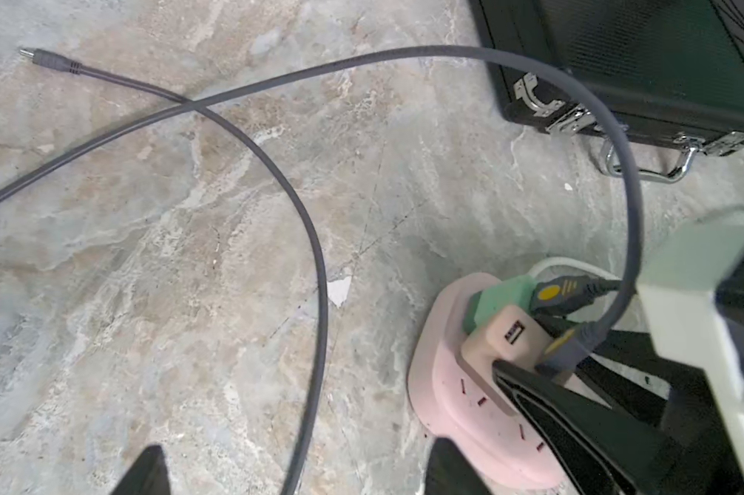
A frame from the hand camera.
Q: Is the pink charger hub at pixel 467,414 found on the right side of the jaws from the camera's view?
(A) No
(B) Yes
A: (B) Yes
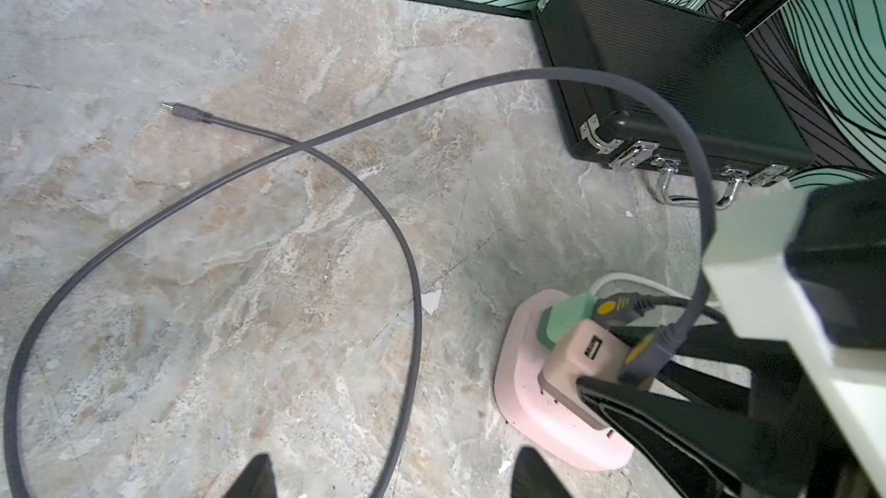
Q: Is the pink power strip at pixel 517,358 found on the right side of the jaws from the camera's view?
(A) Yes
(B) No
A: (A) Yes
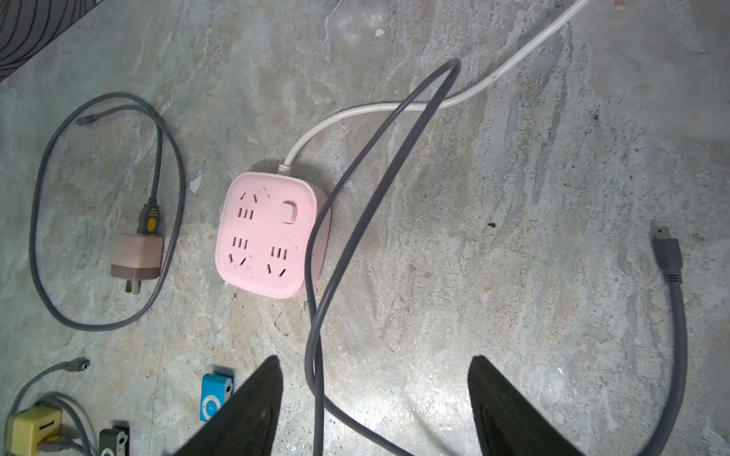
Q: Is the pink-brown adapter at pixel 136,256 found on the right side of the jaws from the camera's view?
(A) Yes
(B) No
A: (B) No
